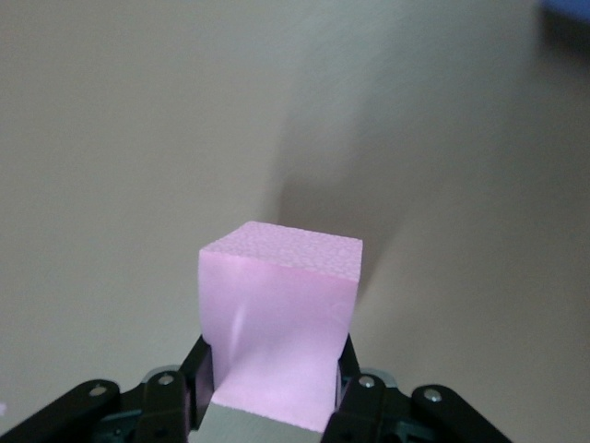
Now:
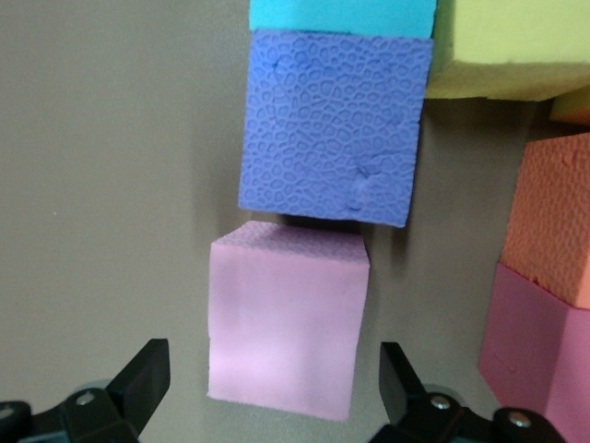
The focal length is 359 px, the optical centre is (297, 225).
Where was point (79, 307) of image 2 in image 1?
[303, 64]
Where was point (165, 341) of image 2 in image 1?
on the gripper
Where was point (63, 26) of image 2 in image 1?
out of view
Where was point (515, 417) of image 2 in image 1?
on the gripper
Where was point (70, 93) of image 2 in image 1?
out of view
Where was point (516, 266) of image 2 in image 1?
out of view
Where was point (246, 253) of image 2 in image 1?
moved
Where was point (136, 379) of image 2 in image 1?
on the gripper
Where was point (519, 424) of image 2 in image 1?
on the gripper
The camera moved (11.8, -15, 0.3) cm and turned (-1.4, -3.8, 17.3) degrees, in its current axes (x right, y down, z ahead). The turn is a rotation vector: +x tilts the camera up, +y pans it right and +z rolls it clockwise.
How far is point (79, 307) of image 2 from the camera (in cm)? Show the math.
Same point in image 1: (303, 64)
Lens distortion: small
Without the rotation = (303, 64) rotated by (1.4, 3.8, -17.3) degrees = (277, 56)
Shift in y = 56 - 307 = -251 px
Pixels from centre = 56 - 225 = -169 px
Depth = (focal length · move down - pixels from centre · move ahead) / shift = (359 · (-15) - (-169) · 0.3) / (-251) = (-5385 - (-50.7)) / (-251) = -5334.3 / (-251) = 21.3 cm
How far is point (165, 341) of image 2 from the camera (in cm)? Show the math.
Same point in image 1: it moves with the camera, so can't triangulate
Depth ≈ 14.8 cm
